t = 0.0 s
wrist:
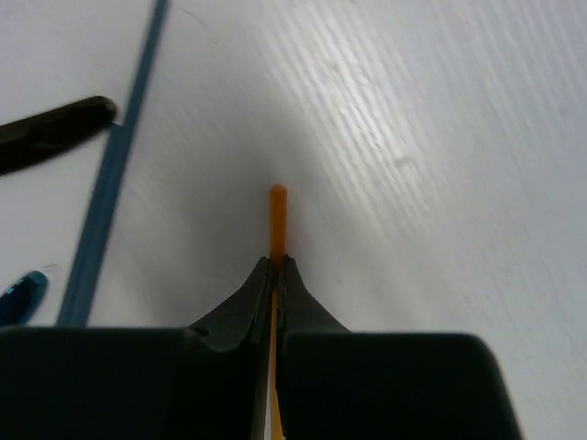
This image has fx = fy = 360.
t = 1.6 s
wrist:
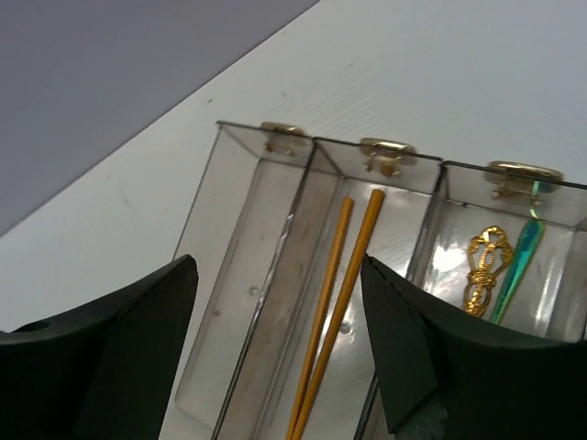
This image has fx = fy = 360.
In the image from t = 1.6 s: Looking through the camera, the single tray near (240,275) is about 12 inches away.
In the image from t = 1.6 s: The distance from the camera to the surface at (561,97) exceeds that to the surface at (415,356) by 6 inches.
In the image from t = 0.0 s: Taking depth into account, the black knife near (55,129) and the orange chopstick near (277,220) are 4 inches apart.
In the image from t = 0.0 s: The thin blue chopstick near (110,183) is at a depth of 6 inches.
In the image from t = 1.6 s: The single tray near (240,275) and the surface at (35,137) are 10 inches apart.
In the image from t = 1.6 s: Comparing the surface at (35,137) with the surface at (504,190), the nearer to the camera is the surface at (504,190).
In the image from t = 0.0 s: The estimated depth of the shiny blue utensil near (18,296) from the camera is 6 inches.
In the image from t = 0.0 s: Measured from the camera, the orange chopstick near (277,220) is 6 inches away.
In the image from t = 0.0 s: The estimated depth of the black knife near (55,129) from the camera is 5 inches.
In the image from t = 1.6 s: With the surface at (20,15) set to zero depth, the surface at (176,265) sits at -5 inches.
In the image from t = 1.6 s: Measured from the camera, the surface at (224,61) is 14 inches away.
